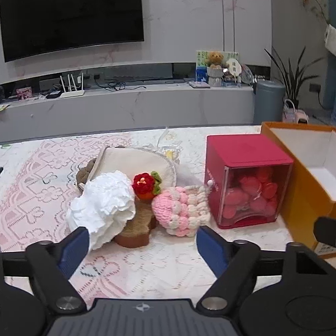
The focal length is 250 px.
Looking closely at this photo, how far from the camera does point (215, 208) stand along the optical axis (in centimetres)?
40.2

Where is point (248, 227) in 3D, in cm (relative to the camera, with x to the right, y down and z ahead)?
(13.7, 9.8, 39.7)

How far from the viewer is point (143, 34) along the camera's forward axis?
1.824 m

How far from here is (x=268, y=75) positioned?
7.106 ft

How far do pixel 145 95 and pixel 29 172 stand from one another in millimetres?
1472

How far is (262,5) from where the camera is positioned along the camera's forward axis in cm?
182.8

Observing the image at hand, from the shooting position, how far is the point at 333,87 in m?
2.253

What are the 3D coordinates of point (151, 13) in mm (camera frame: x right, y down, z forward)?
(-113, -1301, 1796)

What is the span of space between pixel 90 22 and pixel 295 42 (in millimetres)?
1915

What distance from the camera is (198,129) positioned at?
2.619 feet

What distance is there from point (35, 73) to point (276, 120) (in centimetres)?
213.7

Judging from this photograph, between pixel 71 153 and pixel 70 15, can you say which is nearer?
pixel 71 153

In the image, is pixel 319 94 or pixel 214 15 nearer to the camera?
pixel 214 15

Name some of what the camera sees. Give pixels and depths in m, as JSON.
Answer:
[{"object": "small crocheted red flower", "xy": [143, 184], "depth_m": 0.394}, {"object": "cream fabric pouch", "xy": [139, 162], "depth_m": 0.469}]

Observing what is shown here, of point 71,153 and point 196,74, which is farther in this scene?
point 196,74

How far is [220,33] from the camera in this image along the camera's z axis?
194.0cm

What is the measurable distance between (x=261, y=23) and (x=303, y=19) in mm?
527

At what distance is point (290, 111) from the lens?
1924 millimetres
